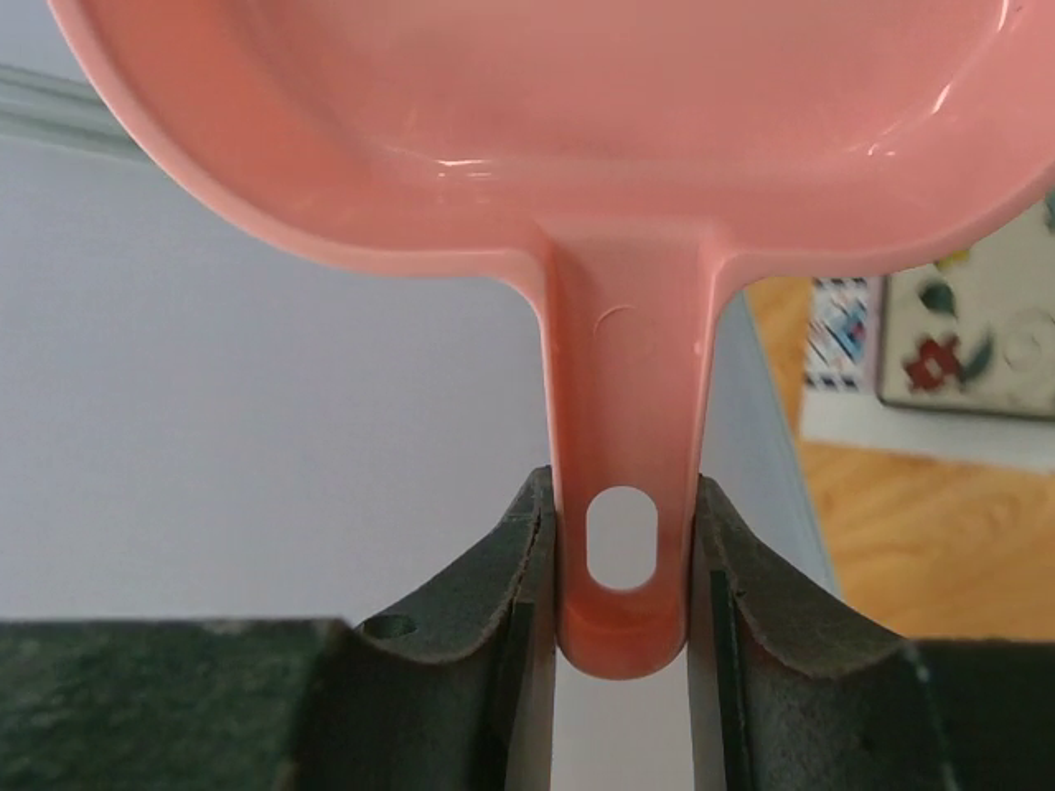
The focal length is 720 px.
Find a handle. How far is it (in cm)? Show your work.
Location: (630, 313)
Edges: (553, 455), (698, 455)
Apparent size = 698 - 553 = 145 px
Actual size ≈ 2.3 cm
Depth = focal length × actual size / apparent size = 720 × 2.3 / 145 = 11.4 cm
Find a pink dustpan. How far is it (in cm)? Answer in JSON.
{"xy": [625, 155], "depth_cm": 12.0}
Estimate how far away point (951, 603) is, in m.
0.454
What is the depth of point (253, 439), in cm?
43.8
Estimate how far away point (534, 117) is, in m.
0.117
